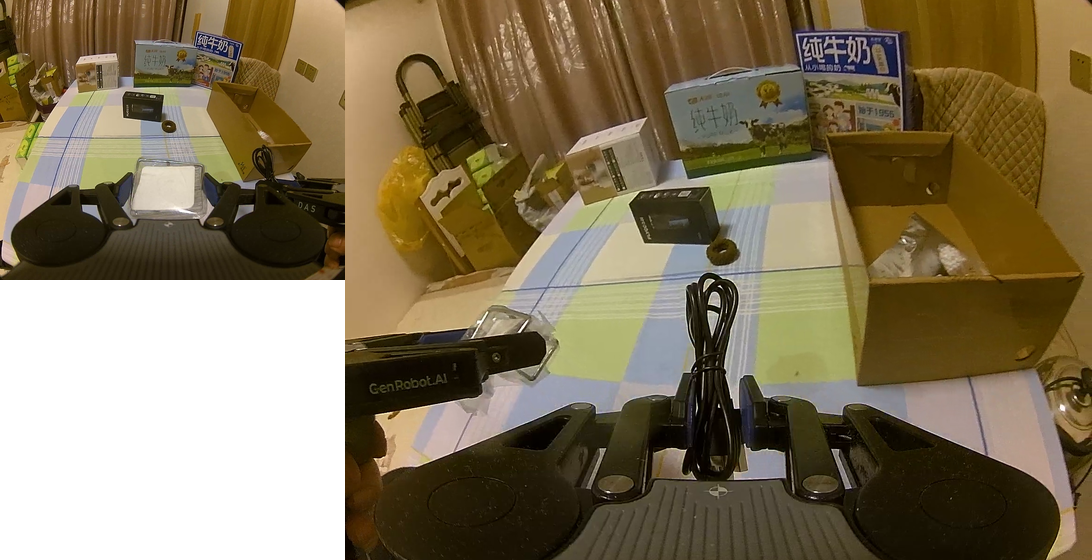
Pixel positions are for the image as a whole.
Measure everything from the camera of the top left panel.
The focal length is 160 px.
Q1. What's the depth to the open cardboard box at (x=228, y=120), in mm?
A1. 456 mm

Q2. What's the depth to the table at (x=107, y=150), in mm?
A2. 409 mm

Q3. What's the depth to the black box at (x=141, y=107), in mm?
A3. 494 mm

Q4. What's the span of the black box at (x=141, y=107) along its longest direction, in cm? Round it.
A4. 13 cm

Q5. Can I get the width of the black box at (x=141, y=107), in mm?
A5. 90 mm

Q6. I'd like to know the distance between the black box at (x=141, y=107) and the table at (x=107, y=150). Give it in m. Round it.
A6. 0.17 m

